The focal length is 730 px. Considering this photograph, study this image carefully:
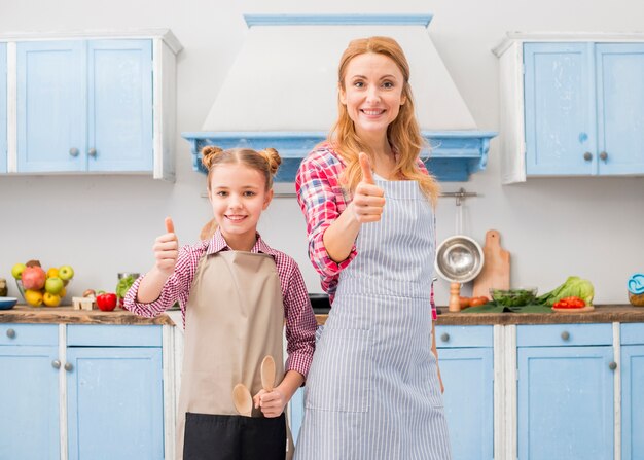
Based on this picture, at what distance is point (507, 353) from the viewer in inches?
128

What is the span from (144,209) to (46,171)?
1.81 ft

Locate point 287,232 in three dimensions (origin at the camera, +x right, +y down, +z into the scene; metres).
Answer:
(-0.18, 0.01, 3.87)

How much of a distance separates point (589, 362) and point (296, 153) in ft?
5.37

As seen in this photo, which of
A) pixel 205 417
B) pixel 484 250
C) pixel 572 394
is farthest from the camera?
pixel 484 250

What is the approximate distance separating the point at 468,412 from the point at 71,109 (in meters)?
2.35

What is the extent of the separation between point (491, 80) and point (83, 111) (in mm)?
2113

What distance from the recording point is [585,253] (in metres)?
3.94

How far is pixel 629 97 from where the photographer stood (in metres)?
3.57

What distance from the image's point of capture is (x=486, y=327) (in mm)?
3254

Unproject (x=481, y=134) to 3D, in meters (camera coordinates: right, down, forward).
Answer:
(0.75, -0.45, 3.41)

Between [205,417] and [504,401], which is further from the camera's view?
[504,401]

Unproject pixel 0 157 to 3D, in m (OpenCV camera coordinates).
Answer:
(-1.57, -0.35, 3.55)

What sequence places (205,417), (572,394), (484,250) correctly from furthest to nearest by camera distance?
(484,250) → (572,394) → (205,417)

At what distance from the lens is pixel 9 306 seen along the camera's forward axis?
3467 mm

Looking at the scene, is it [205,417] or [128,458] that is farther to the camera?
[128,458]

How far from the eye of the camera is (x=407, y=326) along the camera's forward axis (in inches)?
58.2

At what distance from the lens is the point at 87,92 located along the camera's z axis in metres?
3.52

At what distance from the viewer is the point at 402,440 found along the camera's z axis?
1.45 meters

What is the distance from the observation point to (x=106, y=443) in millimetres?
3277

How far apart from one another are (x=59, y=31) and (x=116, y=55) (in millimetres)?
291

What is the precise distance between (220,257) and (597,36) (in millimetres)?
2789
